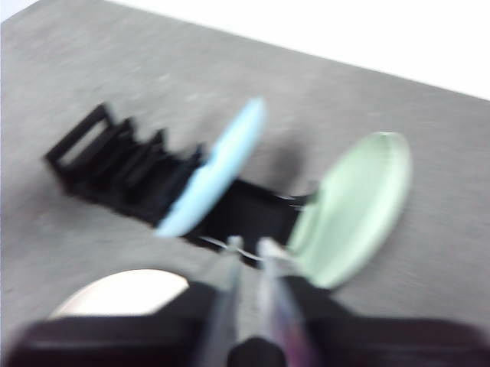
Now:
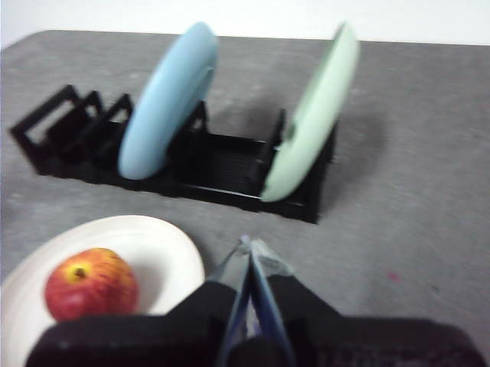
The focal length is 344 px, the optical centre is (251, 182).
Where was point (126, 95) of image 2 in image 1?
[161, 130]
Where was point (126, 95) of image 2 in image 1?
[161, 131]
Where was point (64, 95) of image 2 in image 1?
[97, 116]
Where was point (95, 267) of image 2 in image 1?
hidden
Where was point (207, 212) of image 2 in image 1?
hidden
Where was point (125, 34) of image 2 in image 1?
[155, 14]
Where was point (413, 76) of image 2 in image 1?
[446, 138]
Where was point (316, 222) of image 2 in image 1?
hidden
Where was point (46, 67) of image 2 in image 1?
[71, 47]
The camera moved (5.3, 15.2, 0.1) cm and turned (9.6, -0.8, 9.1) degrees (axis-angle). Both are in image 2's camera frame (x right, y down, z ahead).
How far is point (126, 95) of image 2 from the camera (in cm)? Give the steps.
Match in image 1: (161, 130)
Lens distortion: small
With the camera's turn undone = (161, 130) rotated by (-9.6, 0.8, -9.1) degrees = (164, 202)
Parallax in y = 202 - 95 = 107 px
Pixels from centre = 202 - 182 = 20 px
Depth = (focal length * move down - pixels from centre * move ahead) / parallax = (344 * 15.2 - 20 * 0.1) / 107 = (5228.8 - 2) / 107 = 5226.8 / 107 = 48.8 cm
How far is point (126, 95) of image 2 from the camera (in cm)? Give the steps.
Match in image 1: (161, 131)
Lens distortion: small
With the camera's turn undone = (161, 131) rotated by (-9.6, 0.8, -9.1) degrees = (164, 203)
Parallax in y = 203 - 95 = 108 px
Pixels from centre = 203 - 182 = 21 px
Depth = (focal length * move down - pixels from centre * move ahead) / parallax = (344 * 15.2 - 21 * 0.1) / 108 = (5228.8 - 2.1) / 108 = 5226.7 / 108 = 48.4 cm
